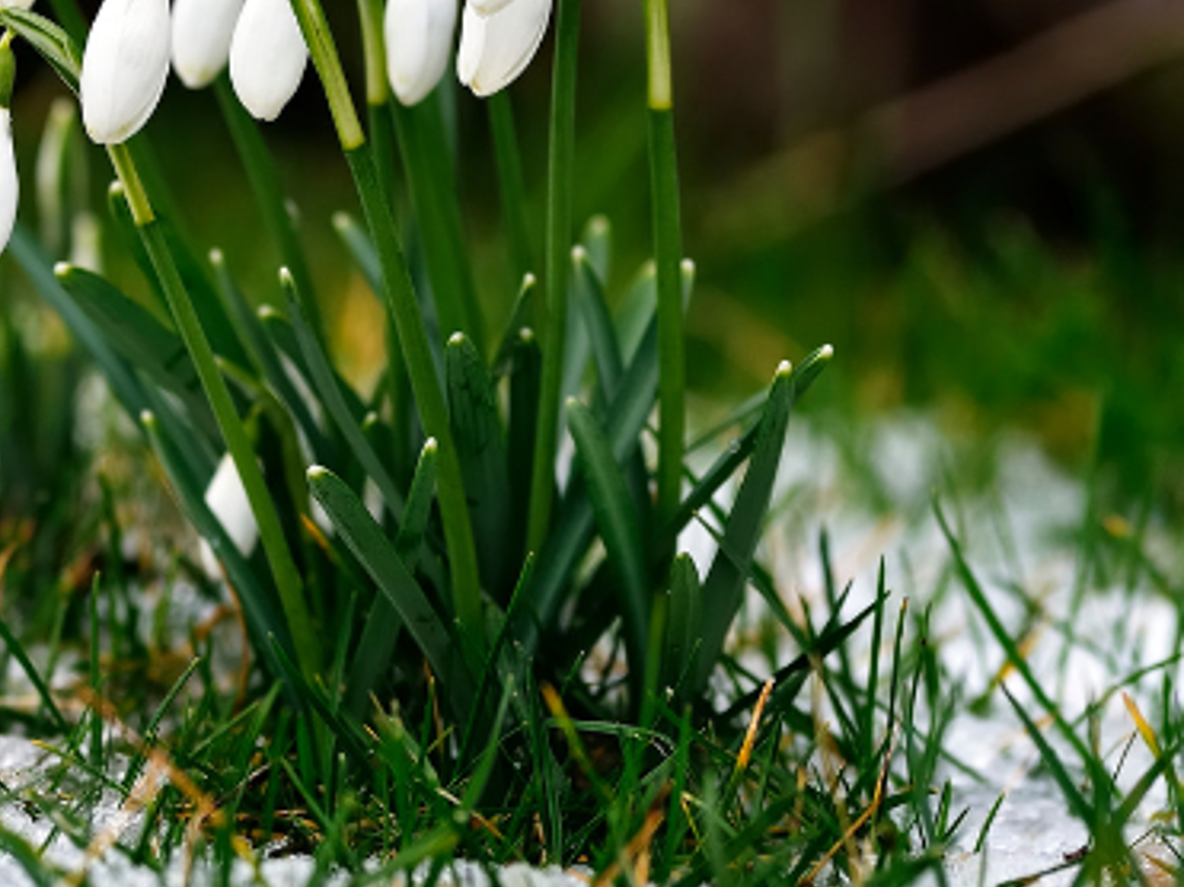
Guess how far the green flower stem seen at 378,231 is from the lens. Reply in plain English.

Seen from the camera, the green flower stem seen at 378,231 lies at a depth of 11.2 inches.

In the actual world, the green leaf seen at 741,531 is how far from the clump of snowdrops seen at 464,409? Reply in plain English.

The Euclidean distance from the green leaf seen at 741,531 to the clump of snowdrops seen at 464,409 measures 1.4 inches.

